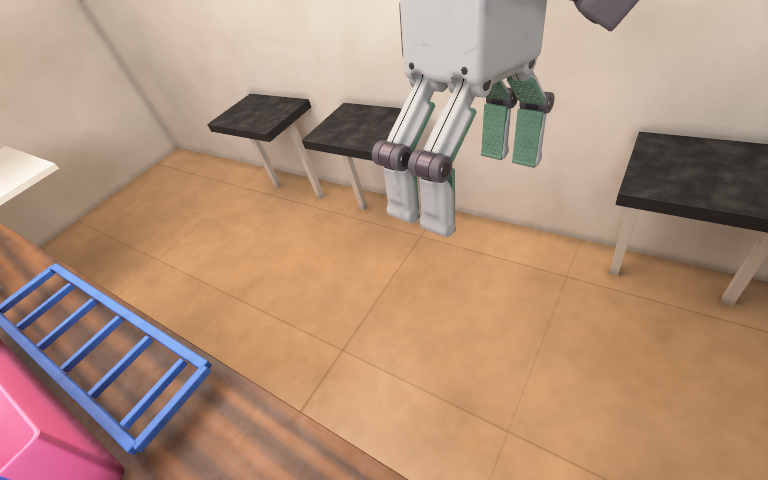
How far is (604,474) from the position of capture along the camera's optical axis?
1.025m

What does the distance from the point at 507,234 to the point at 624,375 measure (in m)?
0.665

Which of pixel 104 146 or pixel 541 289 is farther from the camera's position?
pixel 104 146

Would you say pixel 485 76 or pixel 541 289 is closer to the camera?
pixel 485 76

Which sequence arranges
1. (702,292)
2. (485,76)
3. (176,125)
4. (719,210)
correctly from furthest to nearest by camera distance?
(176,125) → (702,292) → (719,210) → (485,76)

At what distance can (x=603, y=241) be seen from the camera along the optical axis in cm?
150.9

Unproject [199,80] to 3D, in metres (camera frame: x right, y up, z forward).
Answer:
(-0.995, 0.860, 2.167)

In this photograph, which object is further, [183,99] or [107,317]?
[183,99]

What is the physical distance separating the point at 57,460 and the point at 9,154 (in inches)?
76.16

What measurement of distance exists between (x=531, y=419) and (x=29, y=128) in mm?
2803

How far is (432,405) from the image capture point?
123.8 centimetres

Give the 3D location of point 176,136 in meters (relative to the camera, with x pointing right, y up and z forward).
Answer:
(-1.441, 0.719, 2.793)

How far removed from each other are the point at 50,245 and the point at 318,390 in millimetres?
2051

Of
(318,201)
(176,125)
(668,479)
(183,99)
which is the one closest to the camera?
(668,479)

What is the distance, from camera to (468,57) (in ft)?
0.717

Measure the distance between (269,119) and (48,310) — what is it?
3.923ft

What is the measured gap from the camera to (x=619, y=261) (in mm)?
1363

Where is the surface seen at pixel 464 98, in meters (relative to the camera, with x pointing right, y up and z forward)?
(0.046, 0.081, 0.231)

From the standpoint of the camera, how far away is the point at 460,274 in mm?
1564

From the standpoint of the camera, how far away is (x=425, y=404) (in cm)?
124.4

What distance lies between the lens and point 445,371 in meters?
1.304

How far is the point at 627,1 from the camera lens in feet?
0.670

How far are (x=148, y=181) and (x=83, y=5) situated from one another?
101.6 centimetres
